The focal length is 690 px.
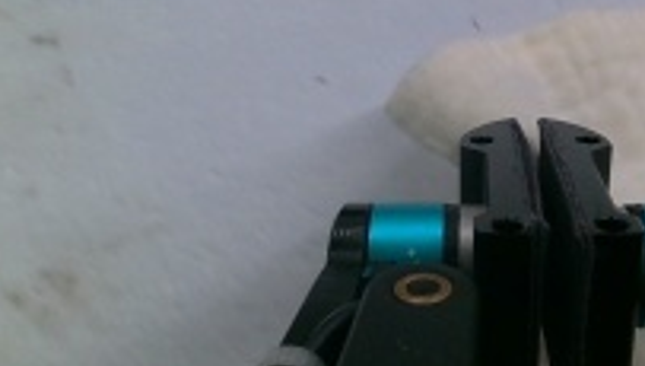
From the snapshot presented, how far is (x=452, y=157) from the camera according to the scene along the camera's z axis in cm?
12.7

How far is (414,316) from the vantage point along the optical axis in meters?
0.07

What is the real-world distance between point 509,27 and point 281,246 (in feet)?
0.24

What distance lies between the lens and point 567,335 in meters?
0.08

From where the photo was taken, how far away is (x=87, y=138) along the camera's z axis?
0.471 ft

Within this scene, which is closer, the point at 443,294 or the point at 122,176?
the point at 443,294

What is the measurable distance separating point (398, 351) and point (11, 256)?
9.3 cm

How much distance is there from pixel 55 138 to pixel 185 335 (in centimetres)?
4.8

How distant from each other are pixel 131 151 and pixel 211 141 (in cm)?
1.5

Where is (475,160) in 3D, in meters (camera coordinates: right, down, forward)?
(0.021, -0.003, 0.093)

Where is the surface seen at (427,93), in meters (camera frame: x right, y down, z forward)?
(0.021, -0.017, 0.133)

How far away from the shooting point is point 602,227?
7.3cm

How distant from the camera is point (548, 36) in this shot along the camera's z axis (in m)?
0.14

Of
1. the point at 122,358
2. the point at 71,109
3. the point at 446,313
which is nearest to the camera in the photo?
the point at 446,313

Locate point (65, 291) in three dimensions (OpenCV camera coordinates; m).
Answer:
(-0.042, 0.018, 0.129)

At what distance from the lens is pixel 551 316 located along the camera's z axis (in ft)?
0.27

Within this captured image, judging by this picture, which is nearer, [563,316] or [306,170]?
[563,316]

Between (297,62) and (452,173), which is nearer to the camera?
(452,173)

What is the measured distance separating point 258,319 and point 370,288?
59mm

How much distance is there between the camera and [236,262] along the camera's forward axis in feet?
0.43

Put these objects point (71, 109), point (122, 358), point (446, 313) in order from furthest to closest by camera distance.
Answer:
point (71, 109), point (122, 358), point (446, 313)

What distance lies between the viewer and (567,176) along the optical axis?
0.08m
